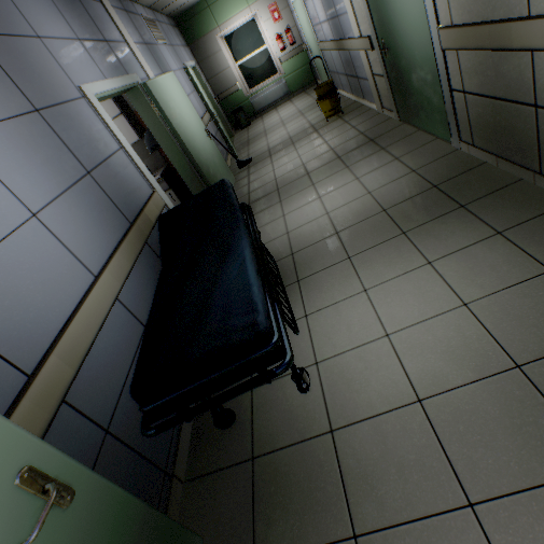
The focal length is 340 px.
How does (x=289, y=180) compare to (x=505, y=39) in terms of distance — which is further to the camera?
(x=289, y=180)

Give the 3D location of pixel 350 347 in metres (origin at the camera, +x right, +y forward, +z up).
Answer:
(0.52, 2.28, -0.51)

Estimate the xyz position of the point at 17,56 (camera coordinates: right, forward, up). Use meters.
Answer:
(-1.80, 2.48, 1.52)

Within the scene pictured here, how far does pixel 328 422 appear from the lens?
1.94 metres

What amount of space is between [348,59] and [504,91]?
4488mm

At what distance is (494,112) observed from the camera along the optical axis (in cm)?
277

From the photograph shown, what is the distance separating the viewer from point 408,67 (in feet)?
12.9

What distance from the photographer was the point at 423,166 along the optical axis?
3678 mm

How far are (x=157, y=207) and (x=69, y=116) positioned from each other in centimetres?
99

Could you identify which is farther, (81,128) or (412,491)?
(81,128)

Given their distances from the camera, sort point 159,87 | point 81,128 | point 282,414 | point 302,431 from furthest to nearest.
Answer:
point 159,87 → point 81,128 → point 282,414 → point 302,431

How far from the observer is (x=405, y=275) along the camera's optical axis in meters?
2.56

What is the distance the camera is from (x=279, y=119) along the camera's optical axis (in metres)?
9.39

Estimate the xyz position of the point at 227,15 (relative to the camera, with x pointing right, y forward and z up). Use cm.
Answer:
(-122, 977, 711)

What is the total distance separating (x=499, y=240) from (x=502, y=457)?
4.91ft

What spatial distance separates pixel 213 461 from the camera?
2103mm

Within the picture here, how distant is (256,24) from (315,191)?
8.23 meters

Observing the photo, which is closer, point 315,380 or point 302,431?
point 302,431

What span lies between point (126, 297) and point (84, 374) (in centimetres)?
70

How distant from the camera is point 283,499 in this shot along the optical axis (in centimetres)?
173

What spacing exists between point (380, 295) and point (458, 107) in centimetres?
212

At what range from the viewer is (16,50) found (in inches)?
98.6

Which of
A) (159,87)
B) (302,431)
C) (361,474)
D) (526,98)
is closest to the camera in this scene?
(361,474)
